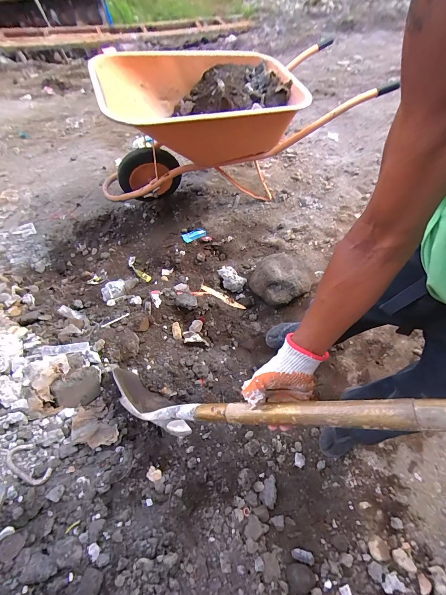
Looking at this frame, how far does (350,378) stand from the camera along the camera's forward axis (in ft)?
3.369

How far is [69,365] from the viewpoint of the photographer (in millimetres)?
779

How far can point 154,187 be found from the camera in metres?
1.354

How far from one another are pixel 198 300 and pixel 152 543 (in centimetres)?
73.1

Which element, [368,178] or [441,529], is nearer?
[441,529]

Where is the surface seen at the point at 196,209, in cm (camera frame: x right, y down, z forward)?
(-14.9, -49.6, 153.4)

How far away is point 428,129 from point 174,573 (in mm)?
881

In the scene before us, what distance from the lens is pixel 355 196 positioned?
1493 mm

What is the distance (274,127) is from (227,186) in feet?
1.462

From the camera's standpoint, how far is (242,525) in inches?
29.62

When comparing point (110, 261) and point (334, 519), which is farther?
point (110, 261)

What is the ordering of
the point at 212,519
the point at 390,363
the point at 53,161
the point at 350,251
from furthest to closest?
the point at 53,161 → the point at 390,363 → the point at 212,519 → the point at 350,251

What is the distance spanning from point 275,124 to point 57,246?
1197 millimetres

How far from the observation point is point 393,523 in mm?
790

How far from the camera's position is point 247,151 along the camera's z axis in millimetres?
1282

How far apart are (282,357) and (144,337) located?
2.122ft

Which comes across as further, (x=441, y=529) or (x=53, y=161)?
(x=53, y=161)

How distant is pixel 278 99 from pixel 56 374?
1373 mm

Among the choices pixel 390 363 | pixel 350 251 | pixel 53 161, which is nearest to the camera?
pixel 350 251

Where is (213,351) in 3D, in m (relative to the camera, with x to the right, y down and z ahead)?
(-0.036, 0.215, 1.080)

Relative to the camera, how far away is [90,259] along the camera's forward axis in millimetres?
1337

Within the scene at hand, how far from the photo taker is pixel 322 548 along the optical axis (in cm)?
72.6

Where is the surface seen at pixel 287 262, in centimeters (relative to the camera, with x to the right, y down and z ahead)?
(26.5, -14.4, 113.0)
